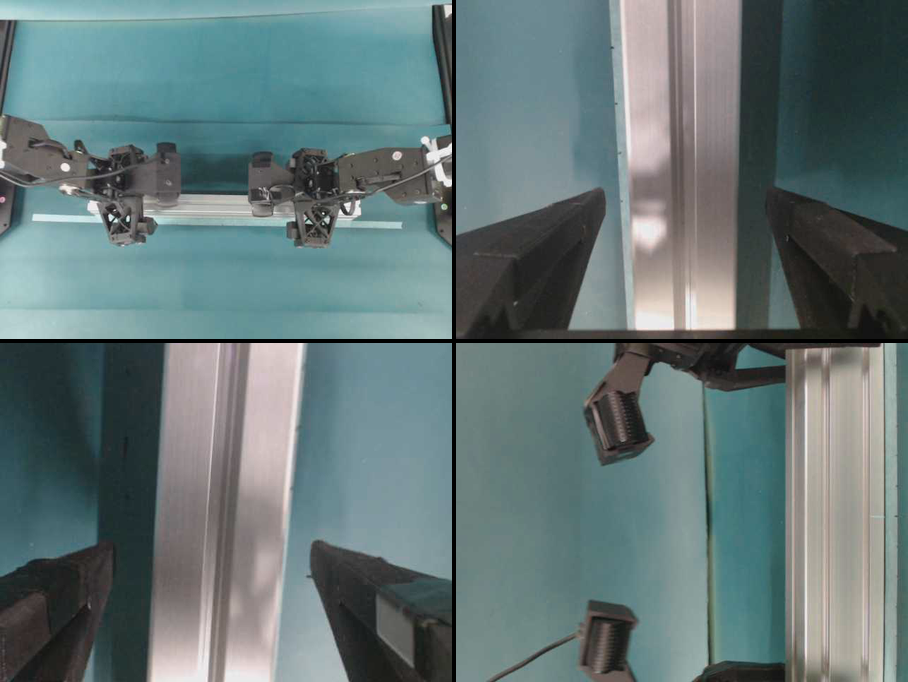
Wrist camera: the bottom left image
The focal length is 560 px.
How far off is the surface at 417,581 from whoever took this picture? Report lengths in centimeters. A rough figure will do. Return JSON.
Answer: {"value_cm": 11}
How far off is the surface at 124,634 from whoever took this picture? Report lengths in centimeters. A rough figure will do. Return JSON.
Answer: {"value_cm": 19}
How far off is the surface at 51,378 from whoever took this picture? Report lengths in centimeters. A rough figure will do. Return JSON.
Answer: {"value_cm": 17}
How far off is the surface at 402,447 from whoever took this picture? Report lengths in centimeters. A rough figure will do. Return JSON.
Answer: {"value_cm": 18}
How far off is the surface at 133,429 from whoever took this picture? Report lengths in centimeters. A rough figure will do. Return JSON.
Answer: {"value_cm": 18}
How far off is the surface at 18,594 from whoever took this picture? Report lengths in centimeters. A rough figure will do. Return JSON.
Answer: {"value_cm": 10}
